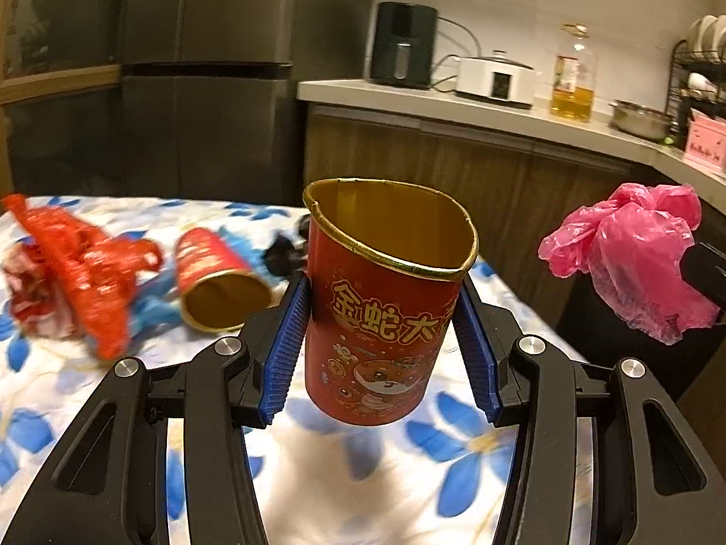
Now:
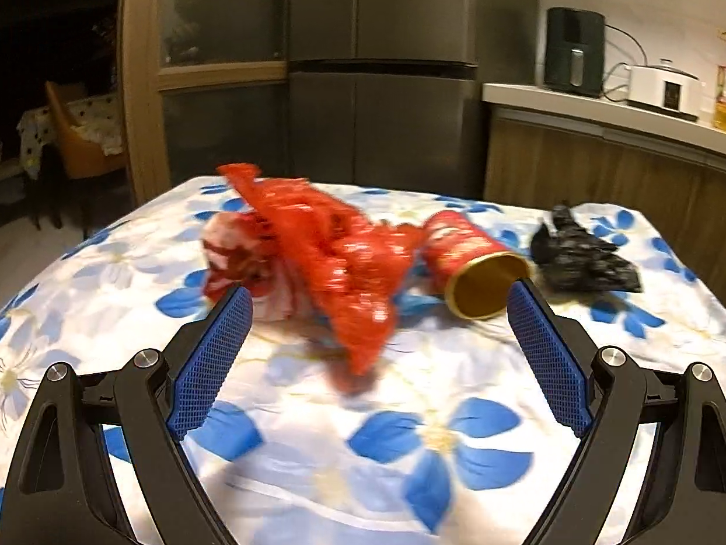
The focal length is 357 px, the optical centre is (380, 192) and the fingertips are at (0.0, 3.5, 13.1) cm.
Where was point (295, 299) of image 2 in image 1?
[74, 316]
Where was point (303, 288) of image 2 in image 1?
[72, 305]
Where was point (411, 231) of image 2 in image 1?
[151, 249]
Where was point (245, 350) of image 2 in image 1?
[41, 364]
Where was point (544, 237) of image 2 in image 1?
[284, 250]
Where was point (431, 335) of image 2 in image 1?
[180, 345]
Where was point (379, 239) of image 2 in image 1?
[116, 256]
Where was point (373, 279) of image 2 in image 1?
[109, 295]
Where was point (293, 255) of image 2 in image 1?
[58, 275]
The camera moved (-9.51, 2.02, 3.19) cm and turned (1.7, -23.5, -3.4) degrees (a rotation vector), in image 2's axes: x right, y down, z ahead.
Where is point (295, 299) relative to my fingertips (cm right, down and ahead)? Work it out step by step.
Same point in image 1: (74, 316)
Lens distortion: too large to triangulate
Depth ~ 23.8 cm
Right of the camera ~ -6.0 cm
Down from the camera ~ 7.5 cm
From the fingertips = (right, down, depth) - fingertips = (-6.0, 7.5, 23.8) - (0.0, 3.5, 13.1) = (-6.0, 4.0, 10.7) cm
Between the fingers? no
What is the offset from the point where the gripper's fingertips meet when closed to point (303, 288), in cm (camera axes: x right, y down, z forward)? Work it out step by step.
Same point in image 1: (72, 305)
Lens distortion: too large to triangulate
Depth ~ 23.9 cm
Right of the camera ~ -5.4 cm
Down from the camera ~ 6.8 cm
From the fingertips = (right, down, depth) - fingertips = (-5.4, 6.8, 23.9) - (0.0, 3.5, 13.1) = (-5.4, 3.3, 10.8) cm
Between the fingers? no
